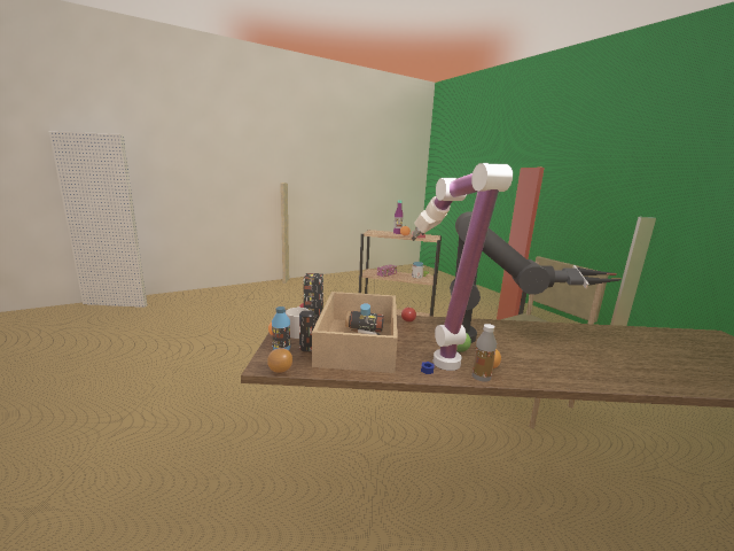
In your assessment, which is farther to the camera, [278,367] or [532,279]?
[532,279]

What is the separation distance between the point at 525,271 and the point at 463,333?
0.311 meters

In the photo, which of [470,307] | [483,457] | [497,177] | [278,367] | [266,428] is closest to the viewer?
[497,177]

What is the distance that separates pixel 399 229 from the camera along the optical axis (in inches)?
97.18

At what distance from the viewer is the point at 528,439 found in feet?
6.127

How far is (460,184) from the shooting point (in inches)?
39.25

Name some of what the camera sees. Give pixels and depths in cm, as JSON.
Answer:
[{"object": "bottle", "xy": [484, 355], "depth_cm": 104.9}, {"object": "jar", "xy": [364, 321], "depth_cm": 132.5}, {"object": "box", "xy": [313, 293], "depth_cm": 136.0}, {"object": "can", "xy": [306, 330], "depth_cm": 116.9}]

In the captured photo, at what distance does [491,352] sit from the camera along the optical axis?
1.045 metres

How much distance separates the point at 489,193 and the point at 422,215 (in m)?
0.316

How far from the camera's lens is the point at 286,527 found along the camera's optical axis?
1351mm

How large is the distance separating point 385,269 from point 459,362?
1.409 metres

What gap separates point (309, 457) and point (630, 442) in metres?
1.687

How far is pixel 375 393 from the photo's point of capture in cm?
219.5

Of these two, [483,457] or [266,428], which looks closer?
[483,457]

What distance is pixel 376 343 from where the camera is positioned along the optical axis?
1.071 metres

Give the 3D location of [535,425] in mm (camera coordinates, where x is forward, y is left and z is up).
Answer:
(1946, -926, -825)

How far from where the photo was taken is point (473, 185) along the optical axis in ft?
3.006

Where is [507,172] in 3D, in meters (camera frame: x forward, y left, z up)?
(0.874, -0.348, 0.254)
